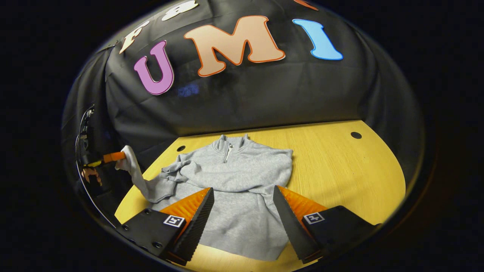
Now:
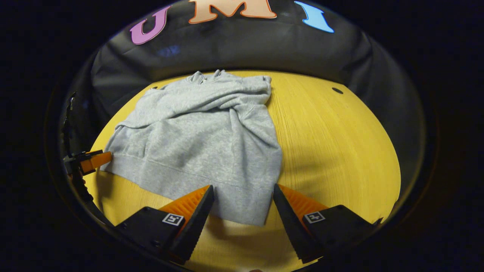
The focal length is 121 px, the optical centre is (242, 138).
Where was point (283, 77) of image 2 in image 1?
[303, 133]
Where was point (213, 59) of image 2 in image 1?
[235, 119]
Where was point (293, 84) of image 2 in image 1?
[313, 143]
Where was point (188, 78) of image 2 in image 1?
[214, 143]
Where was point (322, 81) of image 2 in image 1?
[341, 125]
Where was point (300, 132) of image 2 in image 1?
hidden
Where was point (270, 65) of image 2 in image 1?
[290, 120]
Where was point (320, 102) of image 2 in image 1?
[338, 163]
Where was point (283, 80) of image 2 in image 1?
[304, 139]
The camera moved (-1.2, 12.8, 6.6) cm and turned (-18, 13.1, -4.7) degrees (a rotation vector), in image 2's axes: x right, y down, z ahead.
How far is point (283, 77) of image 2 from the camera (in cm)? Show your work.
In image 1: (303, 133)
Lens distortion: too large to triangulate
Depth by eye: about 41.9 cm
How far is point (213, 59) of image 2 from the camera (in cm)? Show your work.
In image 1: (235, 119)
Lens distortion: too large to triangulate
Depth by eye: about 43.7 cm
